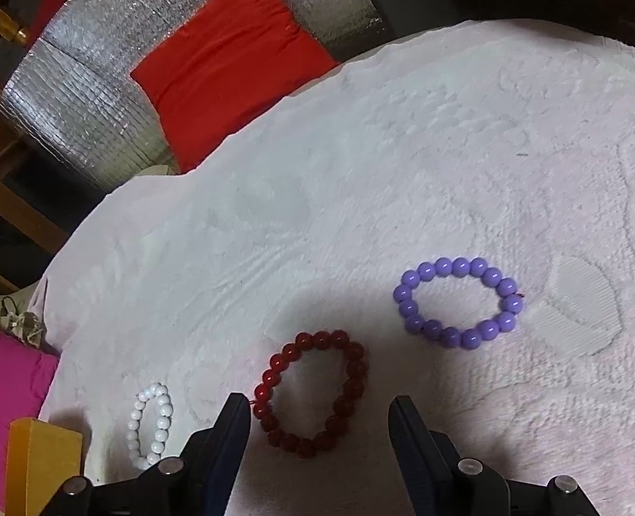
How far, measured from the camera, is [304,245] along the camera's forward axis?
229mm

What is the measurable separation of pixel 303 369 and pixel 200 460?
0.098 m

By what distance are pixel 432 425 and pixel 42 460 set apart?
0.336m

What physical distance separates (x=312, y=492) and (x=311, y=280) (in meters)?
0.121

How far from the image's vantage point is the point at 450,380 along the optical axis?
0.419ft

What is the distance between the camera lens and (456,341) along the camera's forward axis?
0.444 feet

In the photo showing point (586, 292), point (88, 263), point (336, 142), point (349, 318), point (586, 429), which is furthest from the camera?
point (88, 263)

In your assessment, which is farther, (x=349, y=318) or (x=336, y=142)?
(x=336, y=142)

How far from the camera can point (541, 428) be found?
95mm

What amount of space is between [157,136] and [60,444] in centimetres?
87.6

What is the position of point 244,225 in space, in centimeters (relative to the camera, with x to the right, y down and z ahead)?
(-6.4, -3.0, 29.7)

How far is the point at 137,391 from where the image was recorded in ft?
0.805

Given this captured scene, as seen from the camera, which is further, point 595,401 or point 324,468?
point 324,468

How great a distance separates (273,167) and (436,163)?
179 mm

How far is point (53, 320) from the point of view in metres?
0.561

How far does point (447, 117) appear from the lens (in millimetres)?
238

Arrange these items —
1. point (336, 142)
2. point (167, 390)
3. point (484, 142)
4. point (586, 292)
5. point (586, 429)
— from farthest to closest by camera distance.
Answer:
1. point (336, 142)
2. point (167, 390)
3. point (484, 142)
4. point (586, 292)
5. point (586, 429)

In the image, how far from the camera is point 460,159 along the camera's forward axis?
0.203 m

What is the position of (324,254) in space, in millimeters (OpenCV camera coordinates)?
(5, -2, 213)

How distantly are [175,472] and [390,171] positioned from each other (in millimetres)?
219

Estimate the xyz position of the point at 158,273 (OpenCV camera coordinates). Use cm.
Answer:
(-18.0, 1.3, 35.5)

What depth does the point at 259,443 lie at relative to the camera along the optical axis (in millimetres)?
154

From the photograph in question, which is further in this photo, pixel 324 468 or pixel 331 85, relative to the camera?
pixel 331 85
